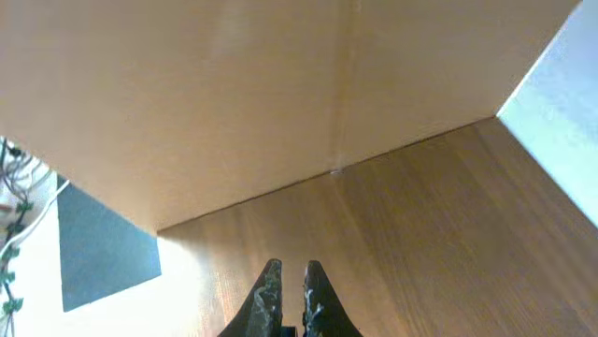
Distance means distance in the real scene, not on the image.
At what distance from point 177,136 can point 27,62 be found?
0.170 m

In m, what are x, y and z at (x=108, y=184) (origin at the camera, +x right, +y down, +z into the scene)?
(-0.279, 0.022, 0.440)

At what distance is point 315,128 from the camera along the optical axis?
1.689ft

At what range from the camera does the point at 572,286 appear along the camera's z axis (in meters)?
0.529

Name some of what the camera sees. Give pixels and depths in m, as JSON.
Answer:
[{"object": "pale wooden panel", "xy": [234, 93], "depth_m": 0.385}, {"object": "grey panel", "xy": [103, 248], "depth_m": 0.608}]

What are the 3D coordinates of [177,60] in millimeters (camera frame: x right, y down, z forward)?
(-129, -115, 318)

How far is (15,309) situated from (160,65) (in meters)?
0.589

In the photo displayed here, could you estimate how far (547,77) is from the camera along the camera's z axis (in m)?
0.586

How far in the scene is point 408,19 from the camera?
38.8cm

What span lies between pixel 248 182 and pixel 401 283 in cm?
33.6

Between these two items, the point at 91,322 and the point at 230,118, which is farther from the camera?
the point at 91,322

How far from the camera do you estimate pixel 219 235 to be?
606 millimetres

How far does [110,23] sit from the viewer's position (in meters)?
0.264

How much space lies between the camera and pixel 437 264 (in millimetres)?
558

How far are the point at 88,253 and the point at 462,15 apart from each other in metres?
0.781

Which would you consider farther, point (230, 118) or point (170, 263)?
point (170, 263)

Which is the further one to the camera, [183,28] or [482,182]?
[482,182]

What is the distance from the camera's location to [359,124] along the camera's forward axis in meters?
0.554
